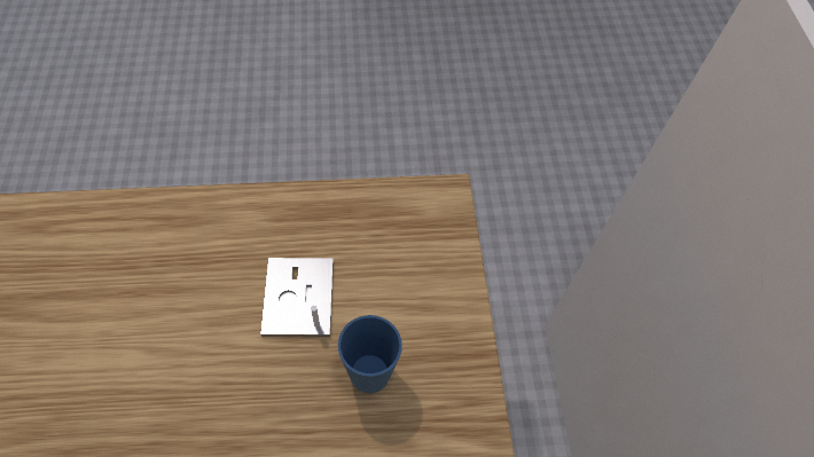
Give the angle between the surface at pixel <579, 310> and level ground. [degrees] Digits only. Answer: 90
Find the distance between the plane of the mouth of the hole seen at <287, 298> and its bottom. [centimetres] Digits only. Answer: 0.6
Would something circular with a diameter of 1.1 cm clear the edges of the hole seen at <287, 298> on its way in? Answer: yes
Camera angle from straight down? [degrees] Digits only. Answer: 31
